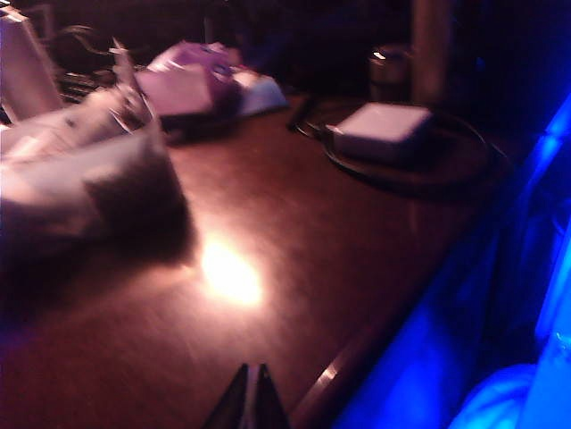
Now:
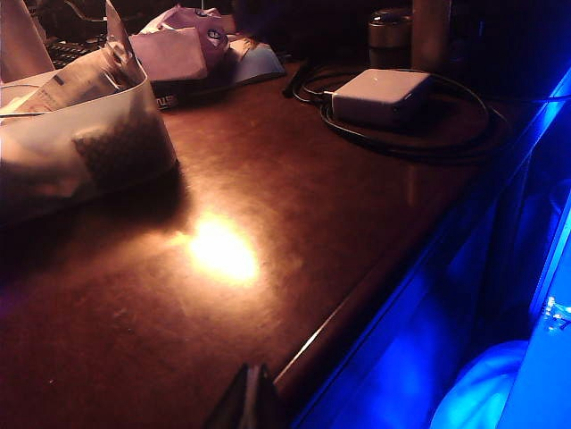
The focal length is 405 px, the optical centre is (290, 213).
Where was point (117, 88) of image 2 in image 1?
[125, 129]
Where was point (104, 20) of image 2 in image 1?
[112, 54]
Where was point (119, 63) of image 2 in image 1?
[128, 104]
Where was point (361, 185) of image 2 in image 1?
[365, 222]
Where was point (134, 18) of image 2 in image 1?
[141, 50]
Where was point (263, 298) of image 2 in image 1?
[269, 341]
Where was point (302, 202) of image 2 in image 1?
[306, 240]
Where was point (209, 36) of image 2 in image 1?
[214, 71]
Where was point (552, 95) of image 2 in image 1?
[548, 129]
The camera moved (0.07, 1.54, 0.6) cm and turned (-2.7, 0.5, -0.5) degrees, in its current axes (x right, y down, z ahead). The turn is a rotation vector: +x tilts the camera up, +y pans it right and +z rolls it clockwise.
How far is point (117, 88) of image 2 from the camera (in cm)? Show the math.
In image 1: (125, 129)
Lens distortion: small
With the camera's turn undone = (125, 129) rotated by (2.7, -0.5, 0.5) degrees = (120, 107)
Disparity in y = 107 - 88 = 19 px
Pixels from centre = 107 - 213 = -106 px
Depth = (focal length * move down - pixels from centre * move ahead) / disparity = (405 * 1.54 - (-106) * 0.6) / 19 = (623.7 - (-63.6)) / 19 = 687.3 / 19 = 36.2 cm
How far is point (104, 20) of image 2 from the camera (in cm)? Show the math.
In image 1: (112, 54)
Lens distortion: small
With the camera's turn undone = (112, 54) rotated by (2.7, -0.5, 0.5) degrees = (106, 29)
Disparity in y = 29 - 20 = 9 px, too small to triangulate
Estimated depth: about 83.8 cm
